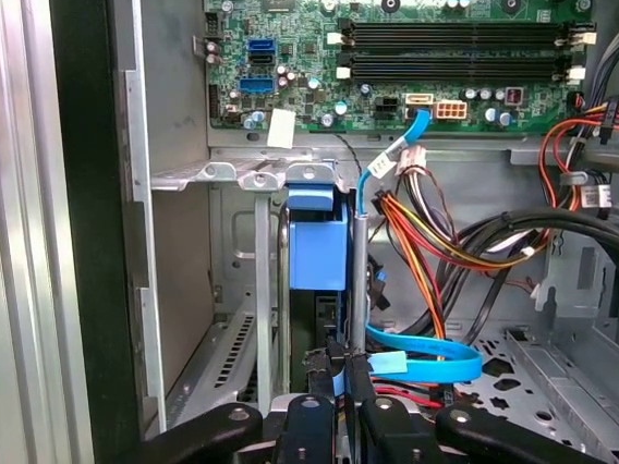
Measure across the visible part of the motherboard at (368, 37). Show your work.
True size ≈ 24.0 cm
Opposite edges: (205, 37), (593, 37)
Apparent size = 593 - 205 = 388 px
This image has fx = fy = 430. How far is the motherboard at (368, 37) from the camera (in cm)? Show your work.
Distance from the camera = focal length * true size / apparent size = 430 * 24.0 / 388 = 26.6 cm
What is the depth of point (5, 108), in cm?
32.4
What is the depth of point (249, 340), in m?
0.281
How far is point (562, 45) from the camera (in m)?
0.269
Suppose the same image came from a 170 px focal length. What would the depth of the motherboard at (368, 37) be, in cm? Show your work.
Distance from the camera = focal length * true size / apparent size = 170 * 24.0 / 388 = 10.5 cm
